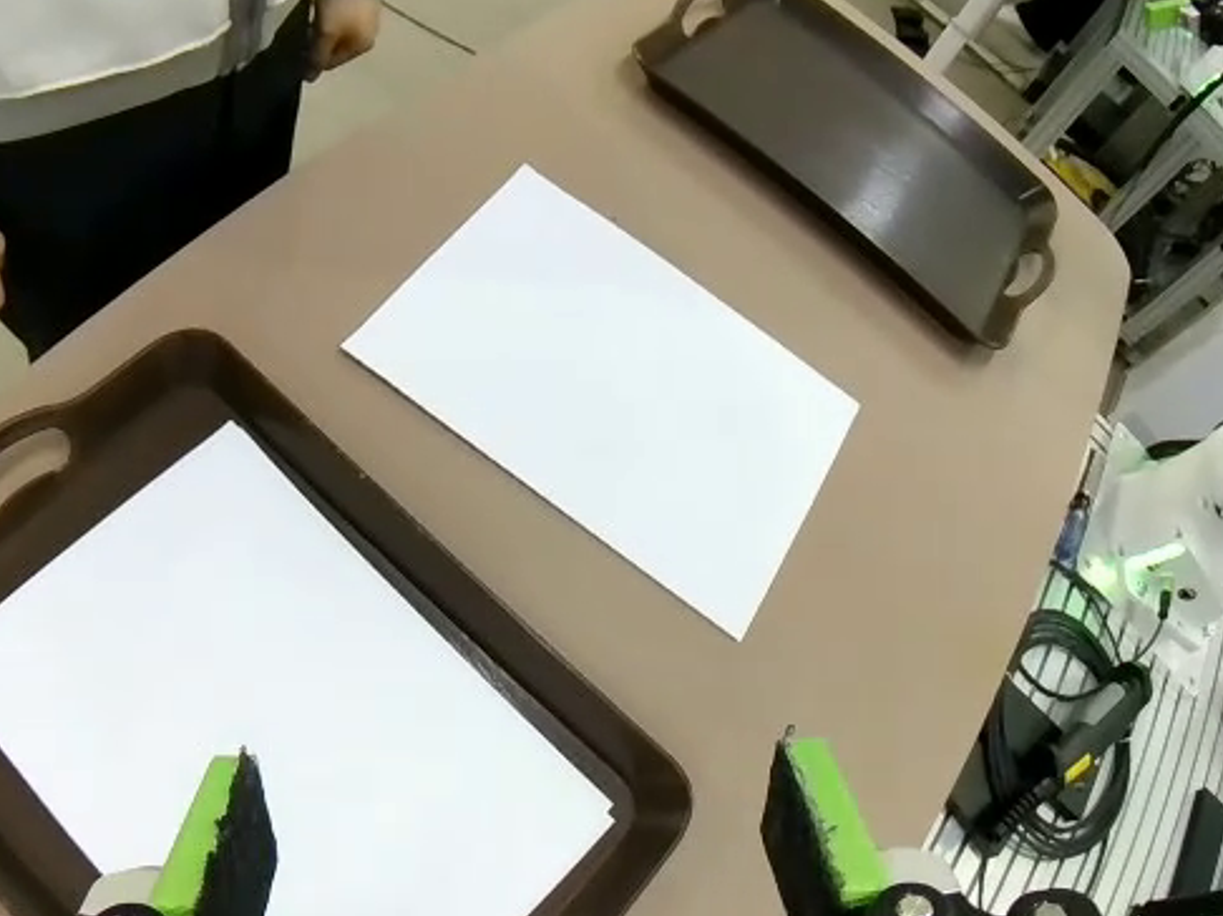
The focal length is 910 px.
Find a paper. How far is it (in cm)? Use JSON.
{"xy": [592, 368], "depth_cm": 57.4}
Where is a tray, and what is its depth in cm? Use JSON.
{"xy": [778, 76], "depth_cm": 75.3}
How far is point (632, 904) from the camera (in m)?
0.457
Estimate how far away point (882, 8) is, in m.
2.685
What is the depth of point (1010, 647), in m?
0.587
